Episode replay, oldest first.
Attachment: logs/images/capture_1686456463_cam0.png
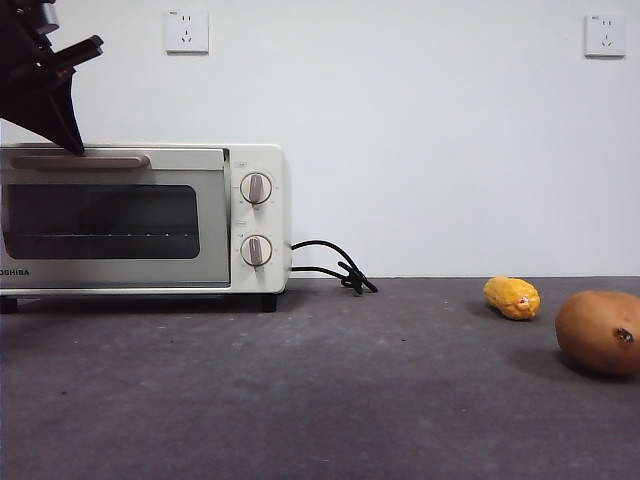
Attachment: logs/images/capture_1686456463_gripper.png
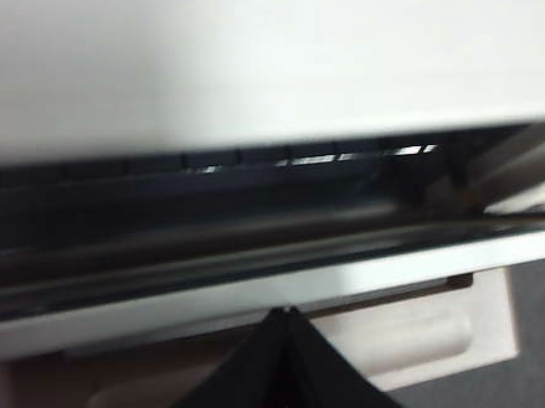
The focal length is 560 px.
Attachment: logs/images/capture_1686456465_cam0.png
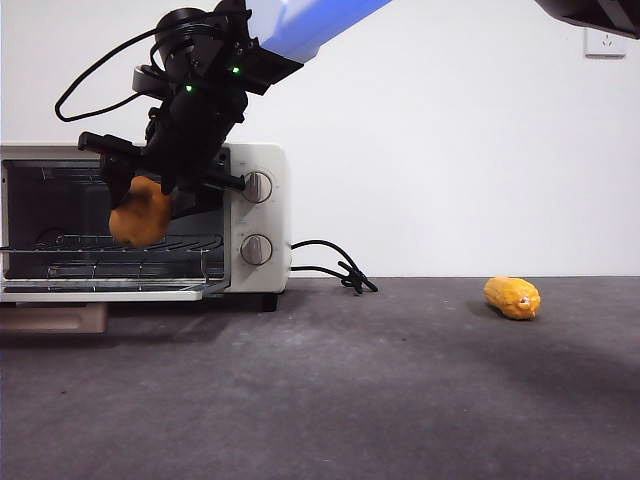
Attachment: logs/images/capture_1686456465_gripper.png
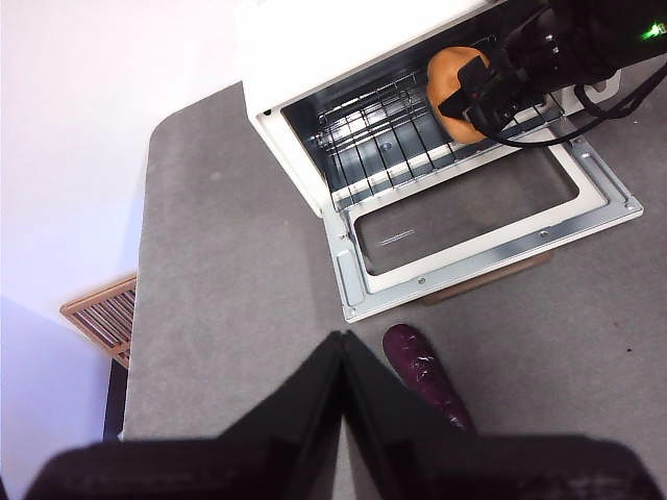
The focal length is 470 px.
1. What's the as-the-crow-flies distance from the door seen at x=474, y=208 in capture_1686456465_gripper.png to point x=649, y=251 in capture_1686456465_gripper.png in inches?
6.8
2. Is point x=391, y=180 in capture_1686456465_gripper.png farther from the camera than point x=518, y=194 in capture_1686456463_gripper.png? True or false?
true
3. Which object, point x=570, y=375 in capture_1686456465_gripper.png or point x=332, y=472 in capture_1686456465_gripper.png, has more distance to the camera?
point x=570, y=375 in capture_1686456465_gripper.png
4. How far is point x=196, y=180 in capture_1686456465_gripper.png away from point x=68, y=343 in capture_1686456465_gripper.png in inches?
32.8
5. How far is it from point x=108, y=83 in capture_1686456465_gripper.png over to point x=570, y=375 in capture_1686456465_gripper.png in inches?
32.5
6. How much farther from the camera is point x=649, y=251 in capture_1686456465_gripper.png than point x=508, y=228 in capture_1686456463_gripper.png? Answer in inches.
11.5
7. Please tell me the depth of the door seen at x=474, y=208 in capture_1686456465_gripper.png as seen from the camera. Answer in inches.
21.3
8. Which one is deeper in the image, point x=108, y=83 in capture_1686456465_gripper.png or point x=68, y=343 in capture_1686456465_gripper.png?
point x=68, y=343 in capture_1686456465_gripper.png
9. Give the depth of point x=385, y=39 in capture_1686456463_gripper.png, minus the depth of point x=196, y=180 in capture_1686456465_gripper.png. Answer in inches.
-24.5
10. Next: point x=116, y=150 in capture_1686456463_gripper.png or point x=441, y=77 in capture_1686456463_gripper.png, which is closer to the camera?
point x=116, y=150 in capture_1686456463_gripper.png
